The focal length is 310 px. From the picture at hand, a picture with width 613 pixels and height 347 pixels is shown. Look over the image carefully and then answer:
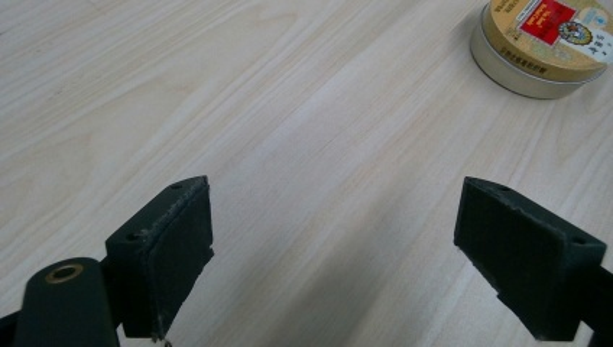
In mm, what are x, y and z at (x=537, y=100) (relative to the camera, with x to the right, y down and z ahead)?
(130, -41, 175)

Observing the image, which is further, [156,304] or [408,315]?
[408,315]

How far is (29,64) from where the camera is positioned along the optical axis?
0.167 meters

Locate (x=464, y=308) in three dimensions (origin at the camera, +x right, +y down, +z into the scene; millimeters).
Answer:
(65, 55, 127)

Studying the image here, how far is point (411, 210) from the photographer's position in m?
0.144

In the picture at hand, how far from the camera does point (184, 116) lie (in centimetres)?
15.9

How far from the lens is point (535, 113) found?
6.74 inches

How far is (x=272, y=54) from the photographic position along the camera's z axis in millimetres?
179

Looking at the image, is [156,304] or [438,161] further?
[438,161]

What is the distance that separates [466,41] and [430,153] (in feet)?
0.289

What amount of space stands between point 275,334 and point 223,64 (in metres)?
0.138

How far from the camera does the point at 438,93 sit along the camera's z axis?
0.174 metres

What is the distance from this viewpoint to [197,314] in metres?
0.121

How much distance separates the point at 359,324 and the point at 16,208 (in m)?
0.153

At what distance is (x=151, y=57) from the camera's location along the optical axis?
0.570 feet

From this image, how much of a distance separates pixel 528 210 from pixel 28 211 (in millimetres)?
183

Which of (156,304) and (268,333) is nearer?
(156,304)
